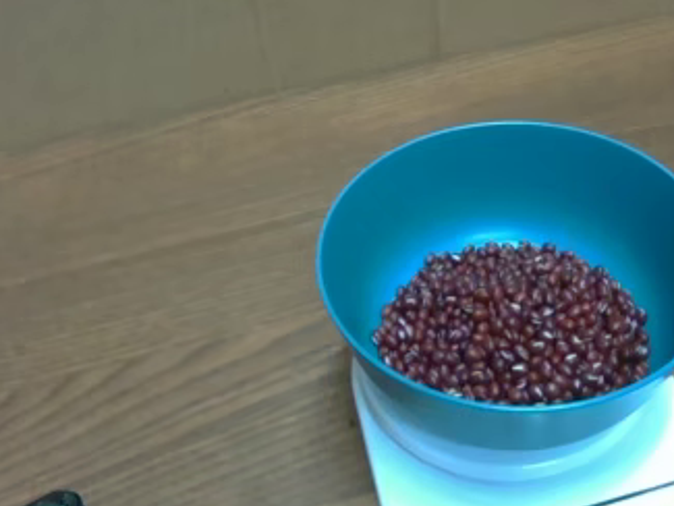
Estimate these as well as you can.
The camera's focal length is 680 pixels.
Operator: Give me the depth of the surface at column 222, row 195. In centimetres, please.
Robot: Approximately 50.0 centimetres
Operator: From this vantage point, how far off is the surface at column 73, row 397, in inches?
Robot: Approximately 15.3 inches
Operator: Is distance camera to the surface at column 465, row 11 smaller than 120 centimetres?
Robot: Yes
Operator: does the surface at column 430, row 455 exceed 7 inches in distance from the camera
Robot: Yes
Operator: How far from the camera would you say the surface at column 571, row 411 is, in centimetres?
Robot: Approximately 22.0 centimetres
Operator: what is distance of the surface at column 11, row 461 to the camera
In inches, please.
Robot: Approximately 14.3 inches
